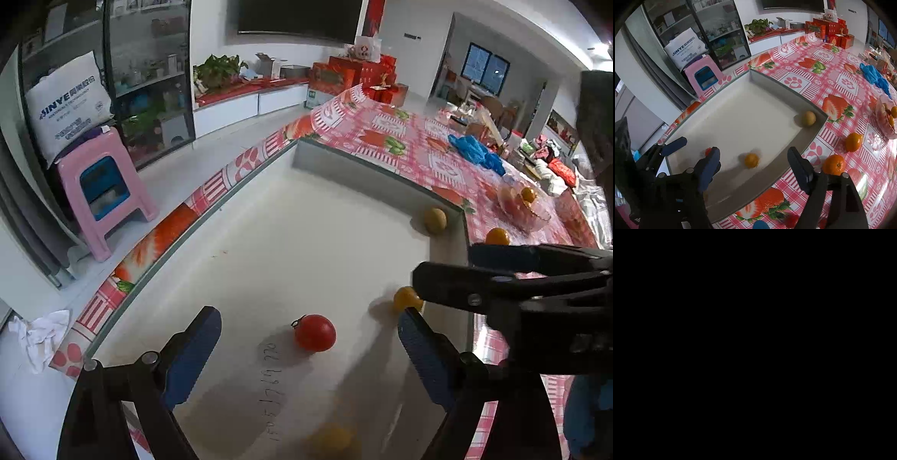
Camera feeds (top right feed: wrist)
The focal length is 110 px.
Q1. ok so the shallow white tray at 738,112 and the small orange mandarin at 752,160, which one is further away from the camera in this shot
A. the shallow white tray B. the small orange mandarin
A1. A

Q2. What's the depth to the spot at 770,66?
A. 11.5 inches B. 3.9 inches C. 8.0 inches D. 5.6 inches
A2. A

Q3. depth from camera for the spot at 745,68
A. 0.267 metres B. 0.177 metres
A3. A

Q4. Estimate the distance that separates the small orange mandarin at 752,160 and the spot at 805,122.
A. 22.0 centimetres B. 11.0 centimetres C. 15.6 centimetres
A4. B

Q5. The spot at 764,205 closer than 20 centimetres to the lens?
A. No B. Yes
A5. B

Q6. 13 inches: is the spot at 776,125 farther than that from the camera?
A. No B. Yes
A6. A

